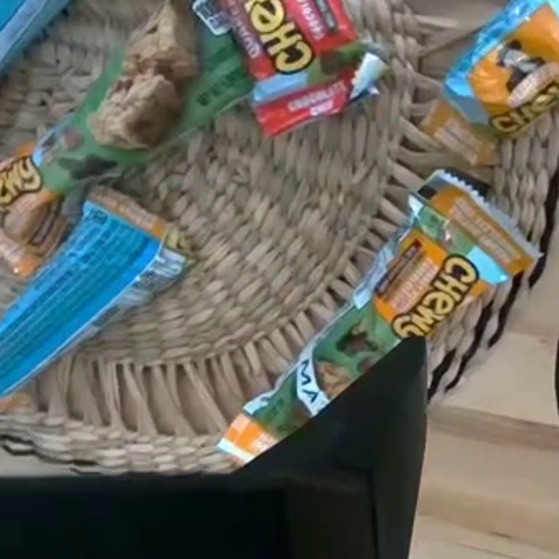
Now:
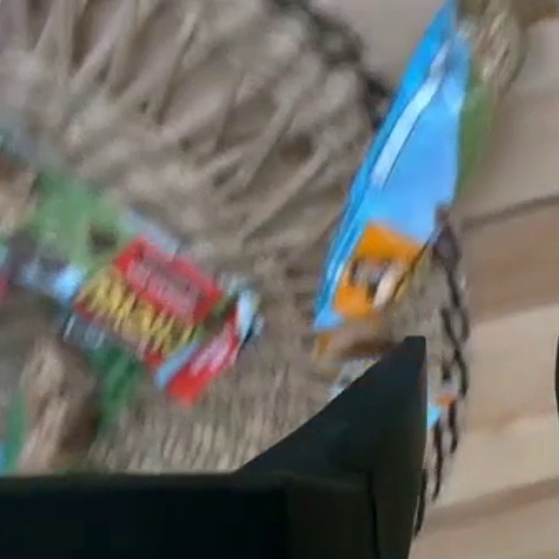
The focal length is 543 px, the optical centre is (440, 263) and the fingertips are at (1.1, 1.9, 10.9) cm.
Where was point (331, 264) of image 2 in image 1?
[483, 36]
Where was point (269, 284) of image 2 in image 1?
[399, 61]
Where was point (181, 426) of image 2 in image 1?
[240, 187]
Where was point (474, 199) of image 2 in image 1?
out of view
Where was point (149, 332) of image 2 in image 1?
[272, 34]
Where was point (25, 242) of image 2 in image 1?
out of view
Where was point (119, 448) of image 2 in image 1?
[176, 179]
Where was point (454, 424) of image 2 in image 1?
[505, 314]
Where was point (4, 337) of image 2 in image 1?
[127, 7]
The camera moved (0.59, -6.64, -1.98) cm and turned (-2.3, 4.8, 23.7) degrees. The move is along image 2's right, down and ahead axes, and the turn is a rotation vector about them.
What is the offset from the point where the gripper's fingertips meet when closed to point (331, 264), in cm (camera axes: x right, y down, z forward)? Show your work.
In image 1: (483, 36)
Lens distortion: small
Corrected for the turn = (483, 36) rotated by (2.3, -4.8, -23.7) degrees = (338, 21)
Shift in y = 21 − 264 = -243 px
Pixels from centre = 21 − 263 = -242 px
Depth = (focal length × move down − pixels from centre × move ahead) ÷ shift = (543 × (-6.64) − (-242) × (-1.98)) ÷ (-243) = (-3605.52 − 479.16) ÷ (-243) = -4084.68 ÷ (-243) = 16.8 cm
Right of the camera = (x − centre x) × depth ÷ focal length = (331 − 440) × 16.8 ÷ 543 = -3.4 cm
Down from the camera = (y − centre y) × depth ÷ focal length = (264 − 263) × 16.8 ÷ 543 = 0.0 cm
Offset = (right, down, depth) − fingertips = (-3.4, 0.0, 16.8) − (1.1, 1.9, 10.9) = (-4.5, -1.9, 5.9) cm
Between the fingers? no
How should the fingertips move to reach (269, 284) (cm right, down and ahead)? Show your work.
In image 1: (399, 61)
Lens distortion: small
Corrected for the turn = (399, 61) rotated by (2.3, -4.8, -23.7) degrees = (268, 77)
Shift in y = 77 − 284 = -207 px
Pixels from centre = 77 − 263 = -186 px
Depth = (focal length × move down − pixels from centre × move ahead) ÷ shift = (543 × (-6.64) − (-186) × (-1.98)) ÷ (-207) = (-3605.52 − 368.28) ÷ (-207) = -3973.8 ÷ (-207) = 19.2 cm
Right of the camera = (x − centre x) × depth ÷ focal length = (269 − 440) × 19.2 ÷ 543 = -6.0 cm
Down from the camera = (y − centre y) × depth ÷ focal length = (284 − 263) × 19.2 ÷ 543 = 0.7 cm
Offset = (right, down, depth) − fingertips = (-6.0, 0.7, 19.2) − (1.1, 1.9, 10.9) = (-7.1, -1.2, 8.3) cm
Between the fingers? no
